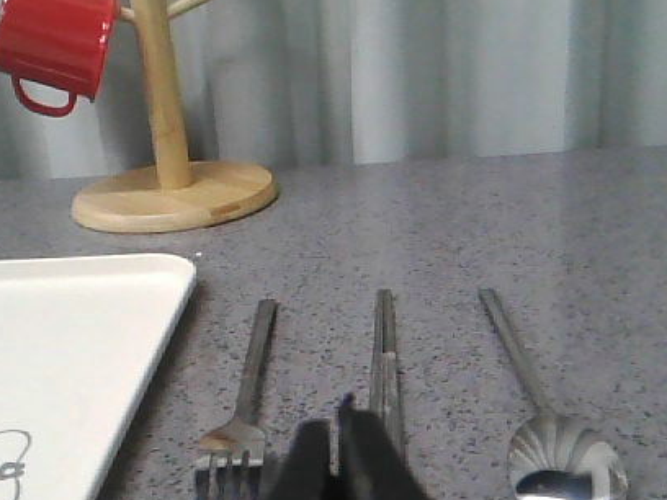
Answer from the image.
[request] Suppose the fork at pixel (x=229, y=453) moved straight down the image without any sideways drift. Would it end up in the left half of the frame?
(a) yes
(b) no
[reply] a
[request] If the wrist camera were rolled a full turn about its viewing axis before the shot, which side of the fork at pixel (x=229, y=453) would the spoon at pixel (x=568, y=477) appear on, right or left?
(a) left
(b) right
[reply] b
